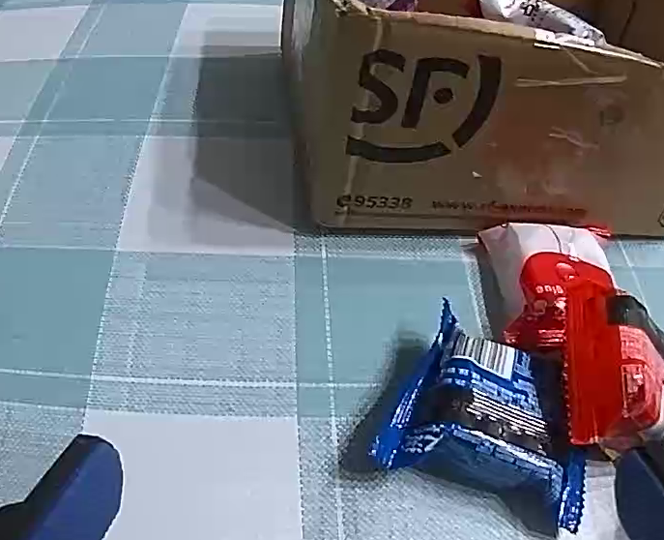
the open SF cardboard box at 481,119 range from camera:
21.5 cm.
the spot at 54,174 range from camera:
27.1 cm.
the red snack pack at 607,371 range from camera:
17.5 cm.
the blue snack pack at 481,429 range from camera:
18.2 cm.
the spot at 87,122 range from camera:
29.8 cm.
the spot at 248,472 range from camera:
19.5 cm.
